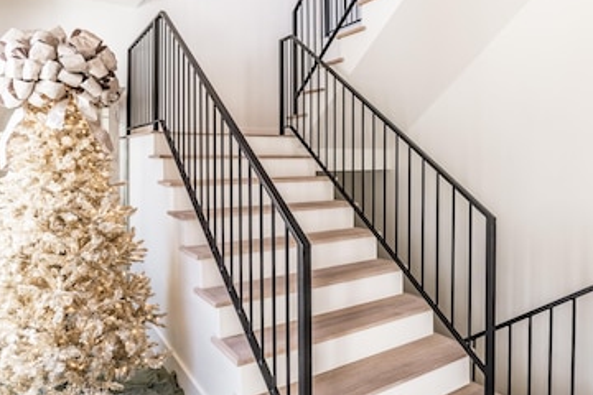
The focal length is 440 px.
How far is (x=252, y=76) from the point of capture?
456cm

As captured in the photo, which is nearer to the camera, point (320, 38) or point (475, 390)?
point (475, 390)

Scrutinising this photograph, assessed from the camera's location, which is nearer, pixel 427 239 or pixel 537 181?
pixel 537 181

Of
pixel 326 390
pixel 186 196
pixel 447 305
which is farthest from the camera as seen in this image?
pixel 447 305

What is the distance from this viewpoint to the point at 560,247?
9.88 ft

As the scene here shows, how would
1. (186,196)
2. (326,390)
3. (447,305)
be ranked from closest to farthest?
(326,390) < (186,196) < (447,305)

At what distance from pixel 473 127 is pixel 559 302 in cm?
152

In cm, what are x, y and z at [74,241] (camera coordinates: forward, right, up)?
(233, -112, -21)

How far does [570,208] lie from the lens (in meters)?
2.92

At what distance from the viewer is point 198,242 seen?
2.69 meters

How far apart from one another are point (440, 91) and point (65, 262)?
9.80 ft

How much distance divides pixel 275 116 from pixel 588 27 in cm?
295

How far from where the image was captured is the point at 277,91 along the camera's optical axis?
4669mm

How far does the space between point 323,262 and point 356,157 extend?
132 centimetres

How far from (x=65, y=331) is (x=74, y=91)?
1.27 m

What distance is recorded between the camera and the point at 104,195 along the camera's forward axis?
2515 mm

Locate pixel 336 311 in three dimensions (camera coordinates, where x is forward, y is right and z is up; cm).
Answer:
(258, 24, -64)

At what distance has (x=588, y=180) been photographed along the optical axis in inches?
110

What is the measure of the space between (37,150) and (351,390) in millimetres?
1994

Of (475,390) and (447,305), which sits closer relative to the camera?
(475,390)

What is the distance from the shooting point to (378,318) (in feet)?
8.15

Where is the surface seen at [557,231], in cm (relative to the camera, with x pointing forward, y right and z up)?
(302, 181, -22)

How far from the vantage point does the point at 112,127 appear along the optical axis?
393cm
